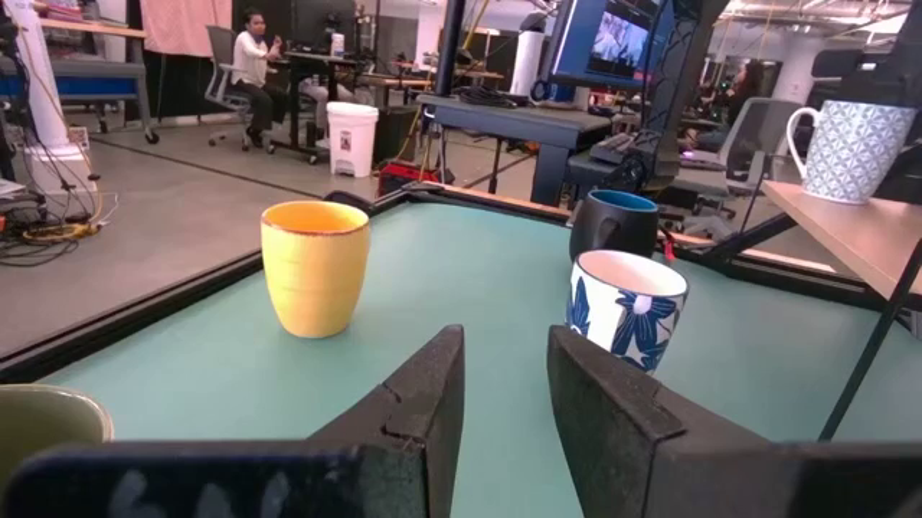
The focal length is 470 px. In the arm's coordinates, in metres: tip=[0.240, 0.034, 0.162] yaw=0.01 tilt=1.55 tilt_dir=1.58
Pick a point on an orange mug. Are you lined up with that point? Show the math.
Orange mug: at (314, 266)
Going straight down, the gripper lands: below the image
Offset right in the image ≈ -0.118 m
Offset up in the image ≈ 0.246 m
Image right, in the arm's axes = (cos(yaw), sin(yaw)) = (cos(0.01), sin(0.01)) = (1.000, 0.010)
Image up, in the arm's axes = (-sin(yaw), cos(yaw)) = (-0.010, 1.000)
Move = offset right · image right + offset up · image up = -0.118 · (1.000, 0.010) + 0.246 · (-0.010, 1.000) = (-0.120, 0.245) m
New position = tip + move = (0.240, 0.034) + (-0.120, 0.245) = (0.120, 0.279) m
Length of the move = √((-0.120)² + 0.245²) = 0.273 m
Lined up (within 0.02 m)? 0.273 ≥ 0.02, so no
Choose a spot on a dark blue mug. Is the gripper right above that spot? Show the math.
Dark blue mug: at (615, 222)
Going straight down, the gripper lands: below the image
Offset right in the image ≈ 0.147 m
Offset up in the image ≈ 0.352 m
Image right, in the arm's axes = (cos(yaw), sin(yaw)) = (cos(0.01), sin(0.01)) = (1.000, 0.010)
Image up, in the arm's axes = (-sin(yaw), cos(yaw)) = (-0.010, 1.000)
Move = offset right · image right + offset up · image up = 0.147 · (1.000, 0.010) + 0.352 · (-0.010, 1.000) = (0.143, 0.353) m
New position = tip + move = (0.240, 0.034) + (0.143, 0.353) = (0.383, 0.387) m
Length of the move = √(0.143² + 0.353²) = 0.381 m
Lined up (within 0.02 m)? 0.381 ≥ 0.02, so no
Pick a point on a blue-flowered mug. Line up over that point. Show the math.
Blue-flowered mug: at (627, 305)
Going straight down, the gripper lands: below the image
Offset right in the image ≈ 0.108 m
Offset up in the image ≈ 0.185 m
Image right, in the arm's axes = (cos(yaw), sin(yaw)) = (cos(0.01), sin(0.01)) = (1.000, 0.010)
Image up, in the arm's axes = (-sin(yaw), cos(yaw)) = (-0.010, 1.000)
Move = offset right · image right + offset up · image up = 0.108 · (1.000, 0.010) + 0.185 · (-0.010, 1.000) = (0.106, 0.186) m
New position = tip + move = (0.240, 0.034) + (0.106, 0.186) = (0.346, 0.220) m
Length of the move = √(0.106² + 0.186²) = 0.214 m
Lined up before moving (within 0.02 m)? 0.214 ≥ 0.02, so no
